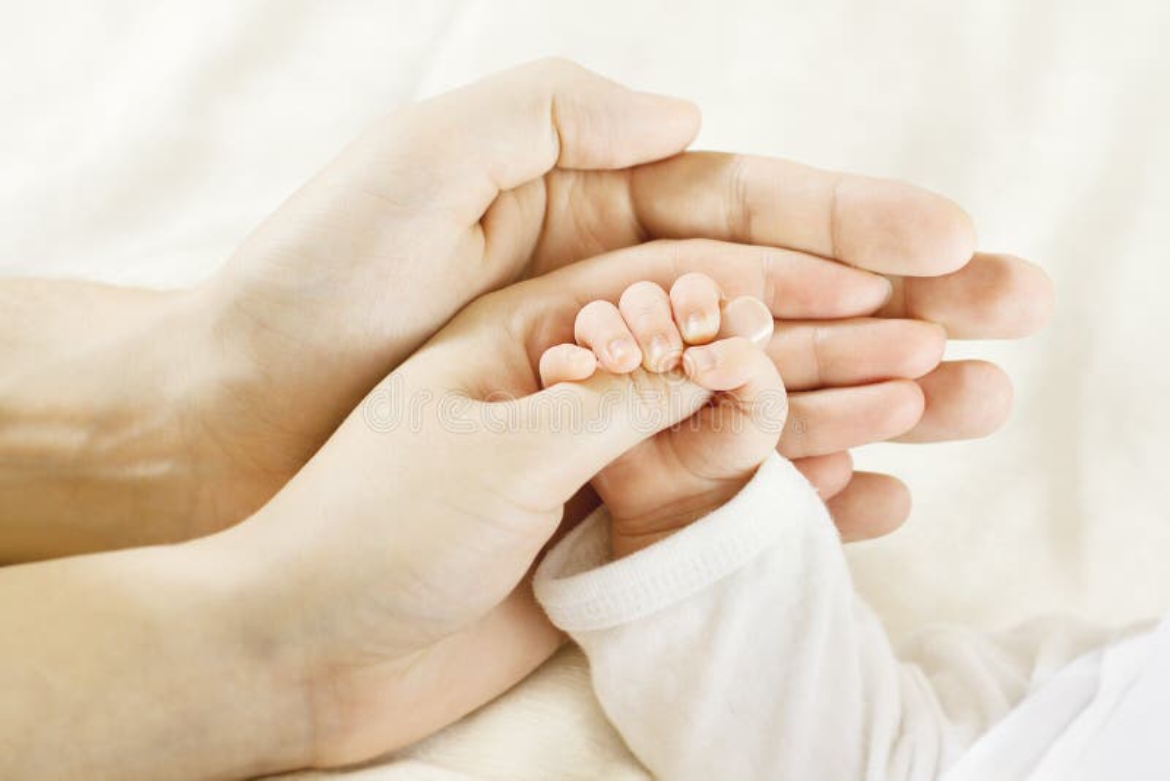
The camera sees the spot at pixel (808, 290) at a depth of 43.9 cm.
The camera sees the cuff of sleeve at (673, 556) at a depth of 41.0 cm.
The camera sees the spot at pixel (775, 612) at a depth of 41.3 cm.
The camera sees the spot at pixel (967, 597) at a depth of 47.9 cm.
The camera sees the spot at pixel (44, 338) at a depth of 47.1 cm.
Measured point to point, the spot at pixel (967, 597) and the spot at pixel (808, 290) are 9.5 cm apart.
